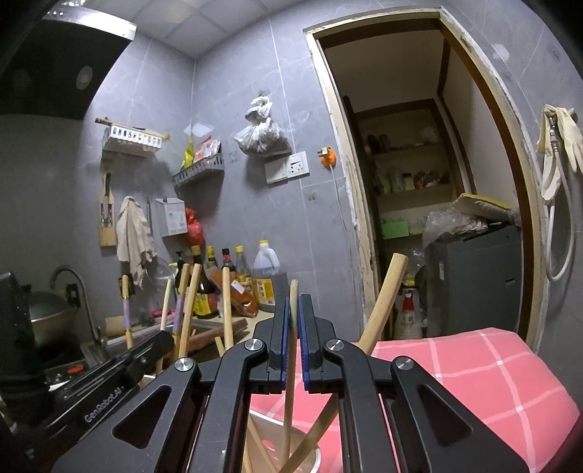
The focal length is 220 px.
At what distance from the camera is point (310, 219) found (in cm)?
76.4

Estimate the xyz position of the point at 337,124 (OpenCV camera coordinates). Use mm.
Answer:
(173, -421, 707)

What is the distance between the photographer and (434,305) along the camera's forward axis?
114.9 centimetres

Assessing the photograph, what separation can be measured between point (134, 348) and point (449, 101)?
2121mm

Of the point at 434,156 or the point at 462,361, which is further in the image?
the point at 434,156

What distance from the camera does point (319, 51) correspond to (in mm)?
699

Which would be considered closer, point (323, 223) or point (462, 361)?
point (462, 361)

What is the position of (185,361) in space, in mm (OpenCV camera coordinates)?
(-38, 43, 67)

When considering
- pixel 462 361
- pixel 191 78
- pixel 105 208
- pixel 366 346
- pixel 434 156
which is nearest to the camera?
pixel 366 346

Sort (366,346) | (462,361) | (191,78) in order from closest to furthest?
(366,346), (462,361), (191,78)

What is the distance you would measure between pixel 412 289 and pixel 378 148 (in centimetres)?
125.5

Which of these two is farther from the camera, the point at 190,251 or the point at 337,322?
the point at 190,251

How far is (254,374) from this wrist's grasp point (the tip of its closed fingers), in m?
0.062

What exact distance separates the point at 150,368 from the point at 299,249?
0.687m

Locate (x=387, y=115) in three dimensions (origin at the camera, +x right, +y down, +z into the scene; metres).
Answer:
(0.929, -1.209, 1.717)

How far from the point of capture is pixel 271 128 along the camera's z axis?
2.376 feet

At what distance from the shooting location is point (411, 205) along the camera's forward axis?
1.733 metres

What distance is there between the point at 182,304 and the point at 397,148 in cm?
208.5

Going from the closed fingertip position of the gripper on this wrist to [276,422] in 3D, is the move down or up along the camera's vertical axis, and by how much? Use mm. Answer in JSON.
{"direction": "down", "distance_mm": 72}

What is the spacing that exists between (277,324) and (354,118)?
1770mm

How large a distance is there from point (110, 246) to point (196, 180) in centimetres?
48.6

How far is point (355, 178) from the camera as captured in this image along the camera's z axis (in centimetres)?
70.6

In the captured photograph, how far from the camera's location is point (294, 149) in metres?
0.774

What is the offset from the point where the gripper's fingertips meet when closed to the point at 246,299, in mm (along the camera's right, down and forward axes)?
(-148, 157, 605)

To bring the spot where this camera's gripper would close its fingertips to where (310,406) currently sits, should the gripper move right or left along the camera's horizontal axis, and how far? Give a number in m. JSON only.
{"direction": "right", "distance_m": 0.027}

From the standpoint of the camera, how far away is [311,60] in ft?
2.341

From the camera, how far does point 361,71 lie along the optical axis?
50.33 inches
